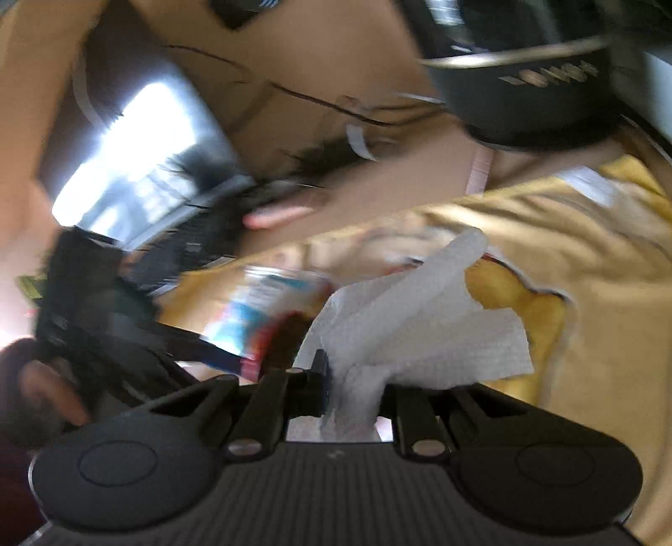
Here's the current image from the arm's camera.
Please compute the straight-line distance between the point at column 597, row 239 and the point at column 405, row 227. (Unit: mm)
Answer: 195
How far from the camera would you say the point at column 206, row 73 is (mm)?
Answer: 424
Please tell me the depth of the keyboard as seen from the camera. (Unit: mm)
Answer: 538
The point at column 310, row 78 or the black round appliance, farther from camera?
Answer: point at column 310, row 78
